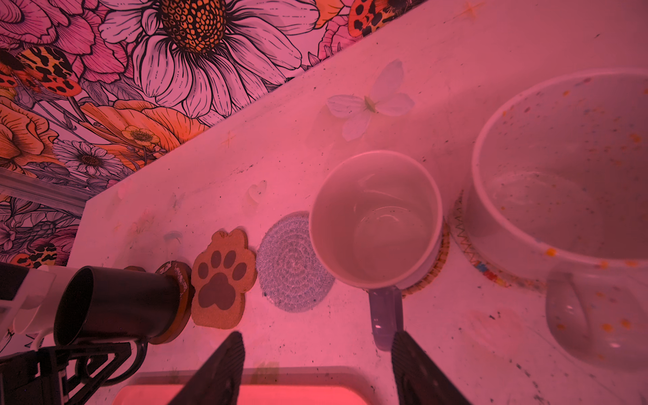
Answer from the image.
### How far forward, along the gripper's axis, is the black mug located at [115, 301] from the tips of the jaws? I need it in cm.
12.0 cm

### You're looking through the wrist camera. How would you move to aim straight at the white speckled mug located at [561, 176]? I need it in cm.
17.9 cm to the right; 3.5 cm up

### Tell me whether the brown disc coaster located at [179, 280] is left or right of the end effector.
left

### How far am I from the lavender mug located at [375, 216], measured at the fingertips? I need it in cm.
14.8 cm

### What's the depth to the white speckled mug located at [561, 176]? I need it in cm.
16.8 cm

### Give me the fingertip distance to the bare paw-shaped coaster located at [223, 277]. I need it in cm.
24.4 cm

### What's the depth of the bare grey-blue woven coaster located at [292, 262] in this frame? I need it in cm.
26.2 cm

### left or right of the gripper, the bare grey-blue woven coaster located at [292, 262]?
left

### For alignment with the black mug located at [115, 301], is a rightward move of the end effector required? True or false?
false

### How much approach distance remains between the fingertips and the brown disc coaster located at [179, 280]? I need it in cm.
19.0 cm

